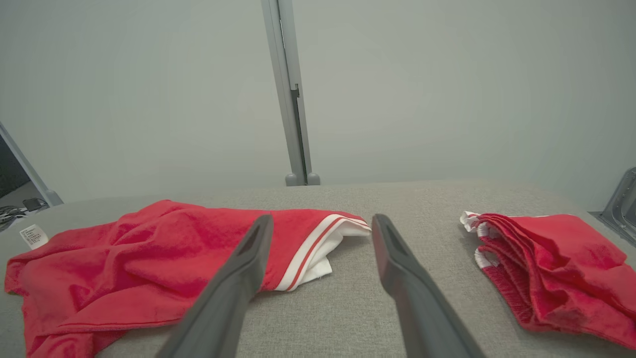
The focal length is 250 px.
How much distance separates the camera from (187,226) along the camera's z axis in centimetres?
26.9

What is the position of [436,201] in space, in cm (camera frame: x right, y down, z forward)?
(18.6, 0.2, 37.9)

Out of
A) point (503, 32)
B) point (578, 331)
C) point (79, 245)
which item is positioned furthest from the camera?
point (503, 32)

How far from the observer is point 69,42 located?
0.631 m

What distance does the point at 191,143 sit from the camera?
774 mm

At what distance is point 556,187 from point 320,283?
87.7 cm

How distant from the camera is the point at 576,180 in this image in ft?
2.328

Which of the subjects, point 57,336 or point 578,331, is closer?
point 578,331

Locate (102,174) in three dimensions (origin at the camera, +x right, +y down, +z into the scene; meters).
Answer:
(-0.771, -0.092, 0.869)

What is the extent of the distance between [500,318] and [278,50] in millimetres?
678

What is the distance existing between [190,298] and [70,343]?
99 millimetres

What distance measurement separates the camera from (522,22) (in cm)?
52.1

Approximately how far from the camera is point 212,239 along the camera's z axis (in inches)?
10.49

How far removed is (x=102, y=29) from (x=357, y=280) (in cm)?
87.6

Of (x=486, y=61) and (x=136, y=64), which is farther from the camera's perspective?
(x=136, y=64)

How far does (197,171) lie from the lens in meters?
0.827

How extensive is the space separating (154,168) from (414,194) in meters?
0.842

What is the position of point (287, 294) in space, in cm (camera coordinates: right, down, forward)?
(-2.9, 9.6, 25.0)

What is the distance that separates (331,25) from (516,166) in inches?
25.74

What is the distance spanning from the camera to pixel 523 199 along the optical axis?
370 mm

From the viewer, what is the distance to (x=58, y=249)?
11.57 inches

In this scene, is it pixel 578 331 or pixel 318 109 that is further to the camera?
pixel 318 109

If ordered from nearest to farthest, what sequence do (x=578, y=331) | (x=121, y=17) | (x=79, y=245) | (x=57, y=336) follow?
(x=578, y=331)
(x=57, y=336)
(x=79, y=245)
(x=121, y=17)
